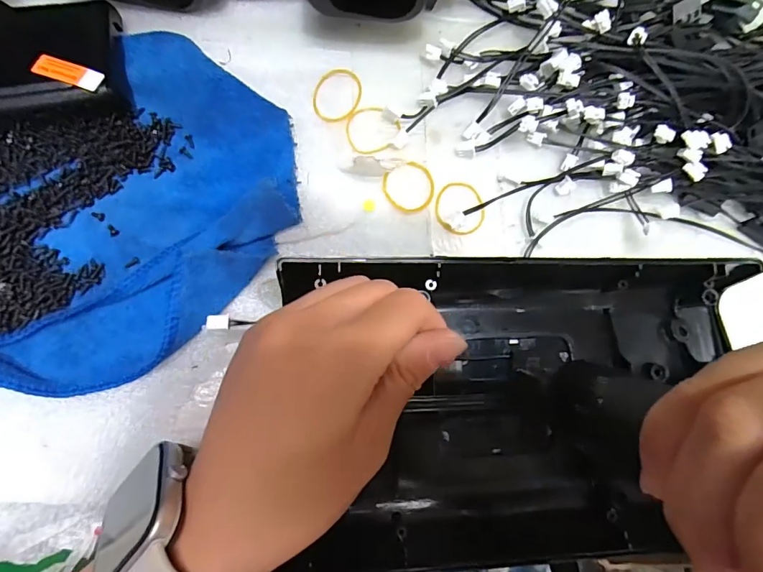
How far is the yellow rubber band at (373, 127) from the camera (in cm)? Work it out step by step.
Edges: (345, 130), (401, 130)
True size ≈ 3.1 cm
Size in the image = 401 - 345 = 56 px
Focal length ≈ 440 px
Distance = focal length · true size / size in the image = 440 · 3.1 / 56 = 24.4 cm
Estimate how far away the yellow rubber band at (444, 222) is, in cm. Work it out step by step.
Edges: (459, 182), (459, 235)
True size ≈ 3.0 cm
Size in the image = 235 - 182 = 53 px
Distance = focal length · true size / size in the image = 440 · 3.0 / 53 = 24.9 cm
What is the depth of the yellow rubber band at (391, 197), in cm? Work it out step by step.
Edges: (382, 186), (434, 186)
True size ≈ 3.0 cm
Size in the image = 434 - 382 = 52 px
Distance = focal length · true size / size in the image = 440 · 3.0 / 52 = 25.4 cm
